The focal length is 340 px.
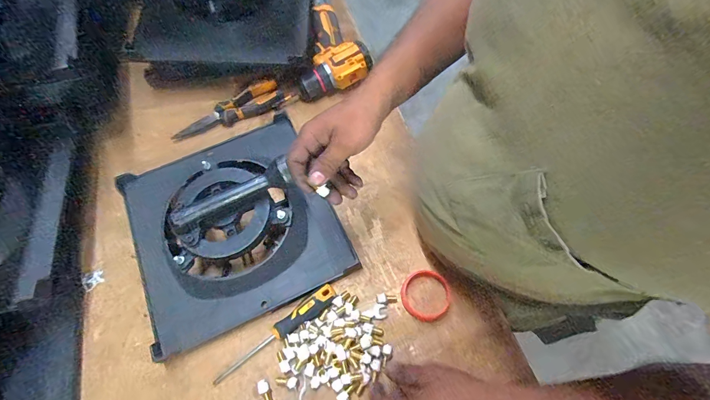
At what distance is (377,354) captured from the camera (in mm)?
449

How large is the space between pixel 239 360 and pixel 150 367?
0.400 ft

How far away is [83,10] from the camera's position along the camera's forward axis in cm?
51.2

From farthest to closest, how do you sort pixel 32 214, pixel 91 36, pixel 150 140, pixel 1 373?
pixel 150 140 > pixel 91 36 > pixel 32 214 > pixel 1 373

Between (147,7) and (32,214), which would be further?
(147,7)

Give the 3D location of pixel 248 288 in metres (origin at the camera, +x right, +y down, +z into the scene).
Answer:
(-0.153, 0.127, 0.483)

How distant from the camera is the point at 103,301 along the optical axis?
496 millimetres

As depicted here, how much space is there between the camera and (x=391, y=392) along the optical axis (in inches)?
13.95

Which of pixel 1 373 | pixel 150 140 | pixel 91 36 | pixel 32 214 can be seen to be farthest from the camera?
pixel 150 140

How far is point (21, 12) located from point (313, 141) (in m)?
0.457

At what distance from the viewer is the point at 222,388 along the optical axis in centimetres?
44.7

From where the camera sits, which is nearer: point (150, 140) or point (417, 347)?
point (417, 347)

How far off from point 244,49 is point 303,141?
1.449ft

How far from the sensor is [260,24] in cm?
67.9

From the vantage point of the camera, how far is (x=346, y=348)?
0.449 m

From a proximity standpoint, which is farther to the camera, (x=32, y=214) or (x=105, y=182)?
(x=105, y=182)

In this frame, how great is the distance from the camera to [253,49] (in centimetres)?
70.2

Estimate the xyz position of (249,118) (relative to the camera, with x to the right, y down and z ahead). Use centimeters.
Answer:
(-19.4, -14.9, 61.4)

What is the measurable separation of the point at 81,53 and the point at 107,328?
426 mm

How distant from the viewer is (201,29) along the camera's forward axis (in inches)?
24.25

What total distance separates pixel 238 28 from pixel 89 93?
0.283 m

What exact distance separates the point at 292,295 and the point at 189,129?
1.170ft

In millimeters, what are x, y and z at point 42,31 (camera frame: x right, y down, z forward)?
(-446, -241, 480)
